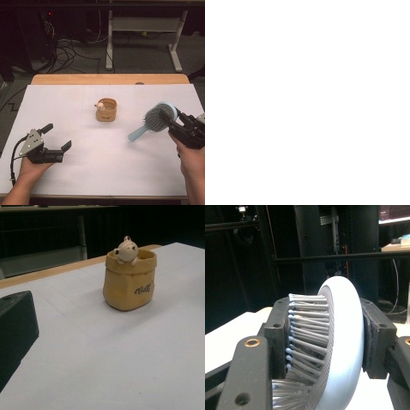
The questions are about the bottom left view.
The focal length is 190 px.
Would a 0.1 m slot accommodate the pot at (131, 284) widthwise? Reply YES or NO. YES
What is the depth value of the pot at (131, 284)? 26.8 cm
